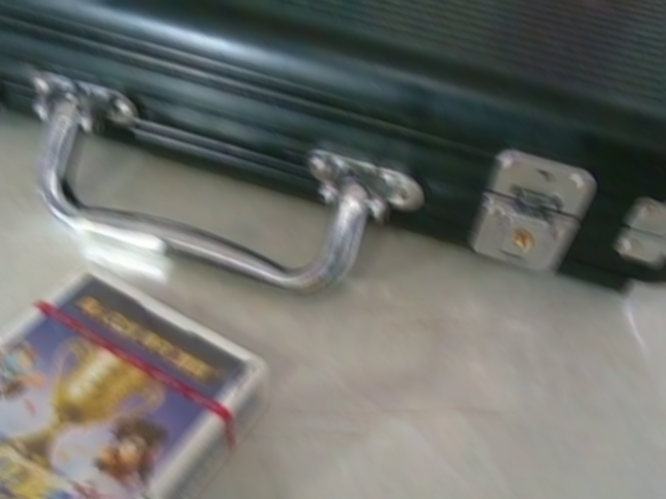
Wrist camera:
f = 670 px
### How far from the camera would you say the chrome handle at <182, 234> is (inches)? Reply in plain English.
Around 8.2in.

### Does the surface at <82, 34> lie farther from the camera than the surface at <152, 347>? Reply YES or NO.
YES

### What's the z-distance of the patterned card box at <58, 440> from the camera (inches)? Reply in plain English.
Looks like 6.0in.

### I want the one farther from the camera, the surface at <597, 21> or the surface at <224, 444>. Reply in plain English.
I think the surface at <597, 21>.

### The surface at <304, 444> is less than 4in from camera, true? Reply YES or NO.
NO

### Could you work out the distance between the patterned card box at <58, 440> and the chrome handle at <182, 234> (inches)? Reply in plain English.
I'd say 3.0in.

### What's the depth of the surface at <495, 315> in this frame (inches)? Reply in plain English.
I'd say 8.2in.

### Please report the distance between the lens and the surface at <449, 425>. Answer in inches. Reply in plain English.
The depth is 7.1in.

